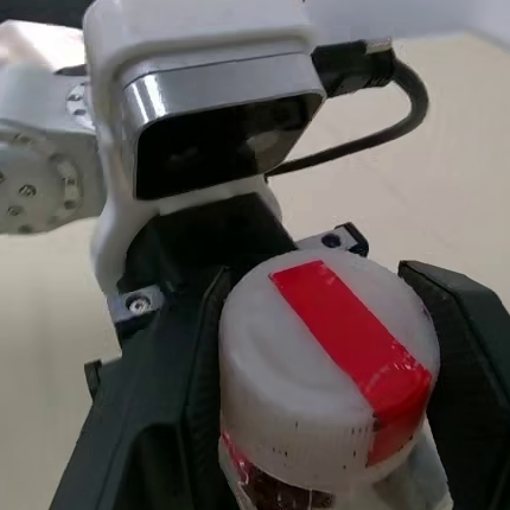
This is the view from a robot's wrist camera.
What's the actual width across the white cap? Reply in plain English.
That'd be about 1.4 inches.
